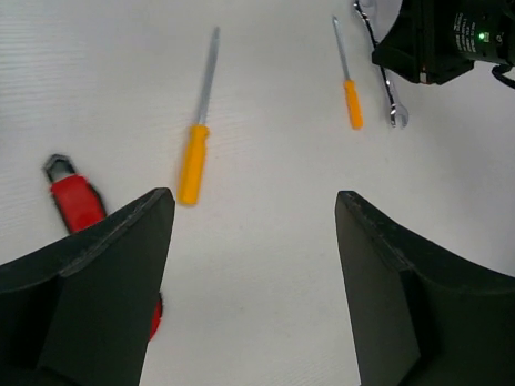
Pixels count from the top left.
To grab the thin silver wrench at [366, 9], should the gripper head left or right in the camera's view?
Right.
If one sentence says the thin silver wrench at [366, 9] is not left of centre and another says the thin silver wrench at [366, 9] is not right of centre, which sentence is correct, the second or the first?
The first.
